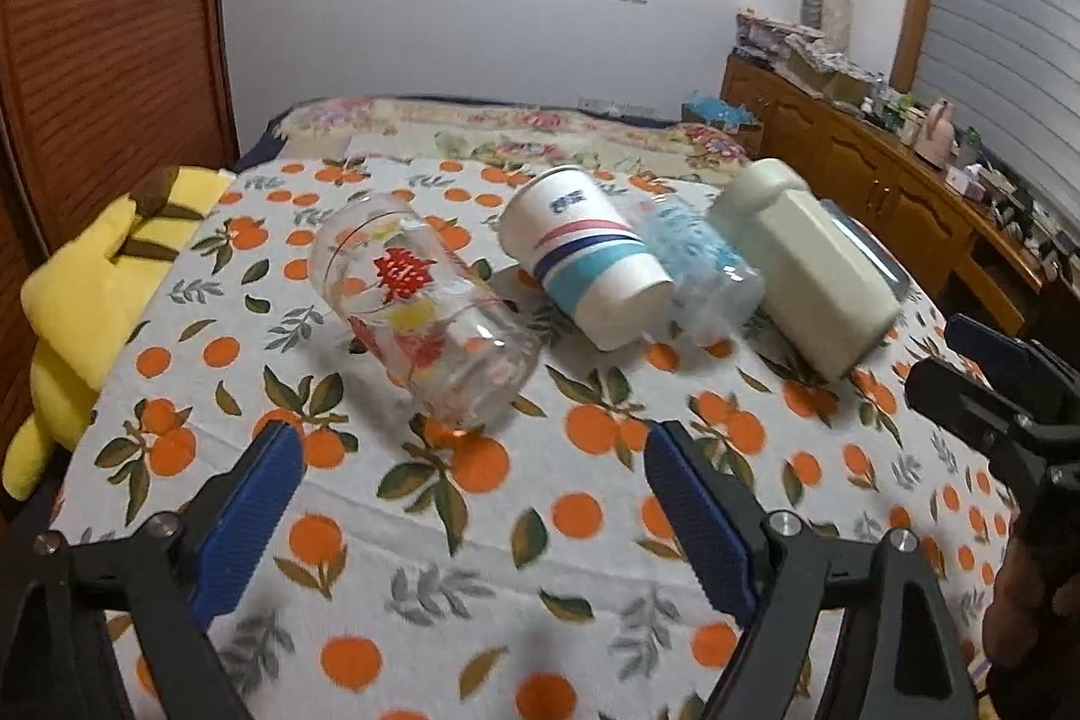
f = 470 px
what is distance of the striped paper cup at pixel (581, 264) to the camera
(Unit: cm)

22.4

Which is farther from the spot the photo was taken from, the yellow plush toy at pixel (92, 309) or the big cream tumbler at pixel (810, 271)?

yellow plush toy

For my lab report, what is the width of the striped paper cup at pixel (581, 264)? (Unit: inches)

2.2

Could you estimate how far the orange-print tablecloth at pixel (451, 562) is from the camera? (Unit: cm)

15.3

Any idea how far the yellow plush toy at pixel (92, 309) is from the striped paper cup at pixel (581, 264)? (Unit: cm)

41.6

